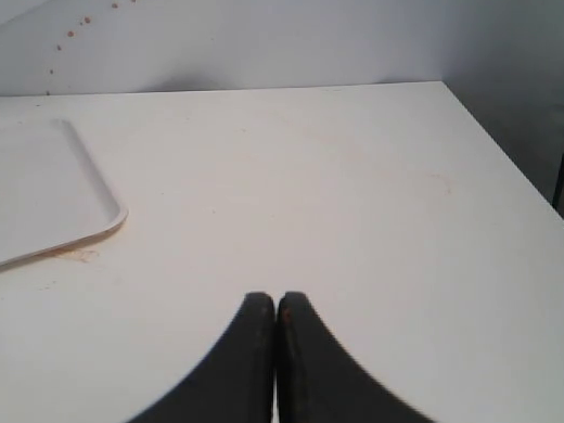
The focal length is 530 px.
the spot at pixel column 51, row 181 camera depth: 522 mm
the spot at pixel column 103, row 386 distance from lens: 321 mm
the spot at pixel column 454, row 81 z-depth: 757 mm
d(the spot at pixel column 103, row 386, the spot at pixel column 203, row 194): 221 mm
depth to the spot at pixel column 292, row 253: 429 mm
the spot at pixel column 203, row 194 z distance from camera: 503 mm
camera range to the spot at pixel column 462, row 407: 312 mm
